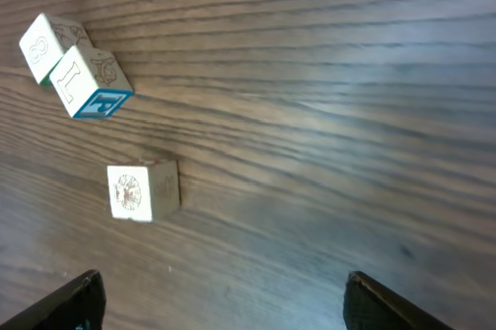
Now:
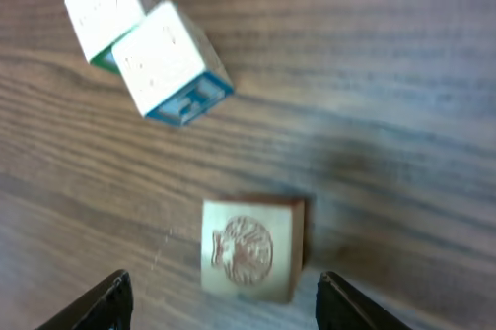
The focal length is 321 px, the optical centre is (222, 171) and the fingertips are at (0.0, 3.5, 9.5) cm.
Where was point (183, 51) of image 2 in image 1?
[85, 78]
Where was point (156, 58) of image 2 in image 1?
[72, 82]
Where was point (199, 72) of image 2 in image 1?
[95, 90]
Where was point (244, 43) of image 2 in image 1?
[135, 59]
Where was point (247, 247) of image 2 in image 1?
[129, 190]
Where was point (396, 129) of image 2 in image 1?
[220, 112]
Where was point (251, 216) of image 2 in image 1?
[129, 174]
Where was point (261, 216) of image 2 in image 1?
[133, 173]
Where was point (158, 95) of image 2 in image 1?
[76, 105]
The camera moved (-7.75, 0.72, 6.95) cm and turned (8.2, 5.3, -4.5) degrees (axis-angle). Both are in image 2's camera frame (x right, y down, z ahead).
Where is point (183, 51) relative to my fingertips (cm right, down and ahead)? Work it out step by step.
Match in image 1: (85, 78)
Lens distortion: small
Without the rotation = (85, 78) rotated by (-8.2, -5.3, 4.5) degrees = (60, 112)
Shift in x = 60 - 183 = -123 px
Pixels from centre = 60 - 222 = -162 px
Depth = (focal length * move right - pixels from centre * move ahead) / shift = (321 * (-7.75) - (-162) * 6.95) / (-123) = (-2487.75 - (-1125.9)) / (-123) = -1361.85 / (-123) = 11.1 cm
Right of the camera = (x - centre x) * depth / focal length = (183 - 222) * 11.1 / 321 = -1.3 cm
Down from the camera = (y - centre y) * depth / focal length = (51 - 171) * 11.1 / 321 = -4.1 cm
From the fingertips = (right, down, depth) - fingertips = (-1.3, -4.1, 11.1) - (0.0, 3.5, 9.5) = (-1.3, -7.6, 1.6) cm
Would the fingertips close on that exact spot? no
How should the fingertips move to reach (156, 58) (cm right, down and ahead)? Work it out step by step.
Match in image 1: (72, 82)
Lens distortion: small
Without the rotation = (72, 82) rotated by (-8.2, -5.3, 4.5) degrees = (46, 114)
Shift in x = 46 - 156 = -110 px
Pixels from centre = 46 - 222 = -176 px
Depth = (focal length * move right - pixels from centre * move ahead) / shift = (321 * (-7.75) - (-176) * 6.95) / (-110) = (-2487.75 - (-1223.2)) / (-110) = -1264.55 / (-110) = 11.5 cm
Right of the camera = (x - centre x) * depth / focal length = (156 - 222) * 11.5 / 321 = -2.4 cm
Down from the camera = (y - centre y) * depth / focal length = (58 - 171) * 11.5 / 321 = -4.0 cm
From the fingertips = (right, down, depth) - fingertips = (-2.4, -4.0, 11.5) - (0.0, 3.5, 9.5) = (-2.4, -7.5, 2.0) cm
Would the fingertips close on that exact spot? no
